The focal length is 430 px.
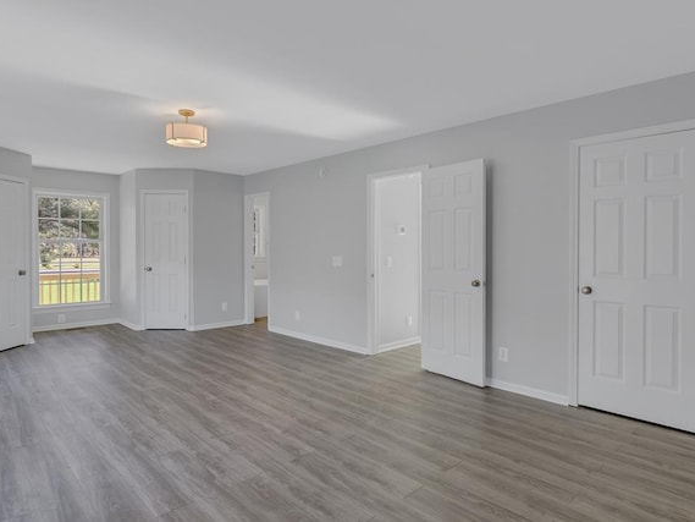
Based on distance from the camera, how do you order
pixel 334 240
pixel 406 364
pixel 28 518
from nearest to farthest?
pixel 28 518, pixel 406 364, pixel 334 240

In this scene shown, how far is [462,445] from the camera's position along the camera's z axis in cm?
284

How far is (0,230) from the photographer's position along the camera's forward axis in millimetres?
5333

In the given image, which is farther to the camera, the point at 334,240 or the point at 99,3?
the point at 334,240

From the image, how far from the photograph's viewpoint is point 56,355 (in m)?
5.21

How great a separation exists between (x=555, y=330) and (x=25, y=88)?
4590 mm

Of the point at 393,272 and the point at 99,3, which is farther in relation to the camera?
the point at 393,272

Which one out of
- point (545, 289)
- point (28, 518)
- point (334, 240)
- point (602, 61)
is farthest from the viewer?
point (334, 240)

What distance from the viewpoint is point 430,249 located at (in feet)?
14.6

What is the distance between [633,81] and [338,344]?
4.03 metres

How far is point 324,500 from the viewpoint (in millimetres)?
2228

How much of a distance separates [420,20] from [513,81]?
116cm

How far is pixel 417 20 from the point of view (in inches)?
91.9

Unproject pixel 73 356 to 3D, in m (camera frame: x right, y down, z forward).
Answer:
(-3.26, 1.14, 5.14)

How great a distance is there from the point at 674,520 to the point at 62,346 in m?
6.38

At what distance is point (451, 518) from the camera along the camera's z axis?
2070 mm

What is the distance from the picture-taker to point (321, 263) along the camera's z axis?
5.82 m

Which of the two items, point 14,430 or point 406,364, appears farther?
point 406,364

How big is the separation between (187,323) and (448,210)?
4.53 meters

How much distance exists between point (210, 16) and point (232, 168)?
175 inches

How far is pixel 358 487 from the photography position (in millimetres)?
2352

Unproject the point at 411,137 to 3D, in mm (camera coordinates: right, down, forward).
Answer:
(693, -1347, 4732)

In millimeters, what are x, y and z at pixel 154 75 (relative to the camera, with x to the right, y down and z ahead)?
(-1352, -1300, 3022)
